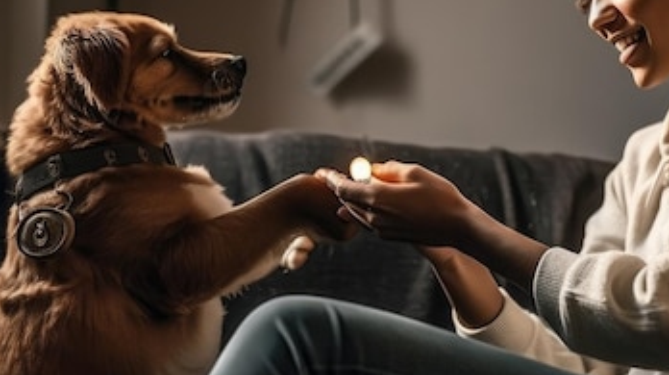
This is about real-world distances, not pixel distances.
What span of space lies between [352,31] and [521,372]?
157 cm

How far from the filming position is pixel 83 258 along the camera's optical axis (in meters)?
1.07

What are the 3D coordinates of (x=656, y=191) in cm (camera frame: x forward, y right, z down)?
(114, 32, 0)

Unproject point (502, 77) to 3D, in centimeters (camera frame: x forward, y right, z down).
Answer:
(239, 35, -23)

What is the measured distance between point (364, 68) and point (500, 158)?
0.73 m

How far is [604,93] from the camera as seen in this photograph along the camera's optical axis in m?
2.20

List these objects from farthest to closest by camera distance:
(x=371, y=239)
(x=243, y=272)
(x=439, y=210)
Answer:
(x=371, y=239)
(x=243, y=272)
(x=439, y=210)

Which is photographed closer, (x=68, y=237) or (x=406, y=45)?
(x=68, y=237)

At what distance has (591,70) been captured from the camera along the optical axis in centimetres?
227

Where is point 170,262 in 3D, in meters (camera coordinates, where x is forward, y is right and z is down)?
(1.07, -0.15, 0.07)

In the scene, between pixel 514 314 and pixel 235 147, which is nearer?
pixel 514 314

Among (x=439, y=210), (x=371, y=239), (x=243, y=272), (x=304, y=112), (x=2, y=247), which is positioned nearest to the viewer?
(x=439, y=210)

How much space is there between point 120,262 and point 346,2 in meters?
1.49

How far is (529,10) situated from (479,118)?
253mm

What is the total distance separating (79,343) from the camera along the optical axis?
3.43 ft

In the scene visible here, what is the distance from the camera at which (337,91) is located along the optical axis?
2.36 m

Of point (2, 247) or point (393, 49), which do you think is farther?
point (393, 49)

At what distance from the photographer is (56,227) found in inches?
41.7

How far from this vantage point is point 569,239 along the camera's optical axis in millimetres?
1634

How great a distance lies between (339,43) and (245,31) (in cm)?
19

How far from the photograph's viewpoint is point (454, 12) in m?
2.45

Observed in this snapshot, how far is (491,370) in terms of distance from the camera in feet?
2.87

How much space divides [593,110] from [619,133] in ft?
0.23
